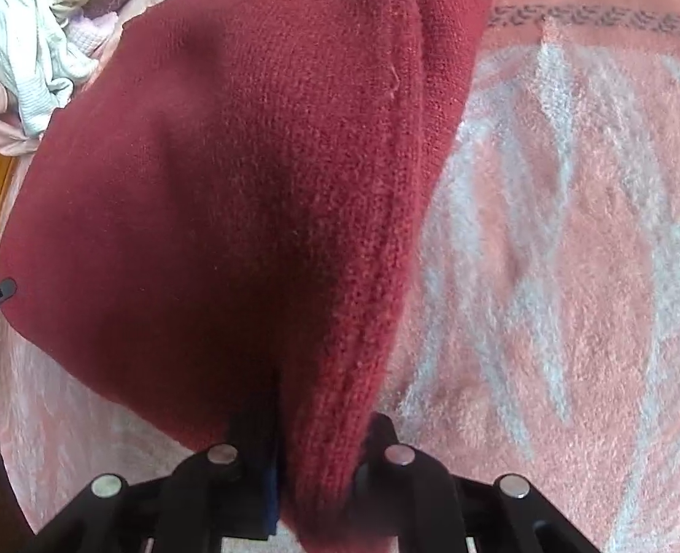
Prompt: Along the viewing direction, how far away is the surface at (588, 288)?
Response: about 3.7 in

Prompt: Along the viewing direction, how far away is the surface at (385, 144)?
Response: about 3.7 in

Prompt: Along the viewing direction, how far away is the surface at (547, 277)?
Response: about 3.9 in

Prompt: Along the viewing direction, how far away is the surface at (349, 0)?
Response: about 4.3 in

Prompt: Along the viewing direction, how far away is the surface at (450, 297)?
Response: about 4.5 in

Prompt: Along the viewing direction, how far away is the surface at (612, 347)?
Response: about 3.4 in

